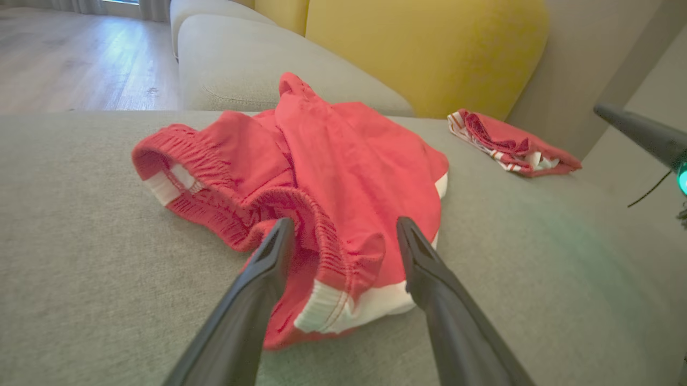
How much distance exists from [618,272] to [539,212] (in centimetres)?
9.4

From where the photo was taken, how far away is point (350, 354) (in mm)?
132

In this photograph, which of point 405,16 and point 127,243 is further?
point 405,16

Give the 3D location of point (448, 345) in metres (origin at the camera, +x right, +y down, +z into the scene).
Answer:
(0.026, 0.035, 0.064)

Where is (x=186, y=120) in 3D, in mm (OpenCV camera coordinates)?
(-175, -94, 289)

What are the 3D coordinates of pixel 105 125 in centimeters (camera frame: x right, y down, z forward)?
(-23.1, -7.7, 24.6)

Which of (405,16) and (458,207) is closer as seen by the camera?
(458,207)

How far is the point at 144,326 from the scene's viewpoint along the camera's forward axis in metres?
0.118

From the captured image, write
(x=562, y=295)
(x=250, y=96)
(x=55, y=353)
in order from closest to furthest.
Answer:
(x=55, y=353) → (x=562, y=295) → (x=250, y=96)

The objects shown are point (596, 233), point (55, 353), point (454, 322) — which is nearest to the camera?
point (454, 322)

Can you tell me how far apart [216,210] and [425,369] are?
0.150m

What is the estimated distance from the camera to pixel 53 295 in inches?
4.60

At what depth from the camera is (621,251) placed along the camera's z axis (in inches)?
11.49

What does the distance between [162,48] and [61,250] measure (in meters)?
2.377

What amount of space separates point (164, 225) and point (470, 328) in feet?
0.569

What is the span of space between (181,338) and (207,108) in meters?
0.493

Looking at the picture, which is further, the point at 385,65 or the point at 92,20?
the point at 92,20

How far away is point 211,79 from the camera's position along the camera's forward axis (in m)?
0.530

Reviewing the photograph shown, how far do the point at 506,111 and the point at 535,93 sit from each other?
9.4 centimetres

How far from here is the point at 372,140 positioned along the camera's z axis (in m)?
0.266

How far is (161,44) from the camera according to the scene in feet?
6.340

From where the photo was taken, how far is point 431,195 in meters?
0.215

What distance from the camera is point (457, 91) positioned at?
0.700m
